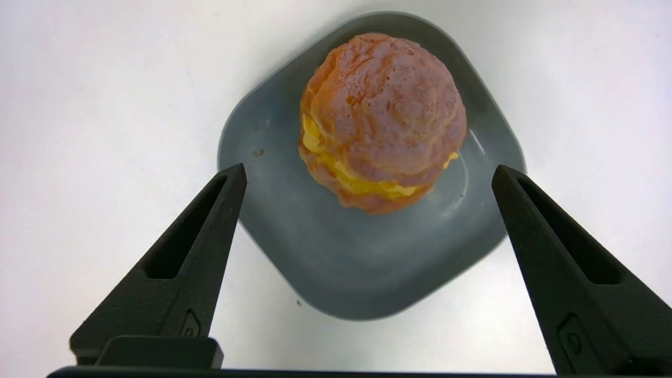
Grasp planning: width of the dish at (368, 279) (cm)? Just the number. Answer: 15.3
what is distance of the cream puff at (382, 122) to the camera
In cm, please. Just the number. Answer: 13.4
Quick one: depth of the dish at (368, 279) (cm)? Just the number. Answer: 20.2
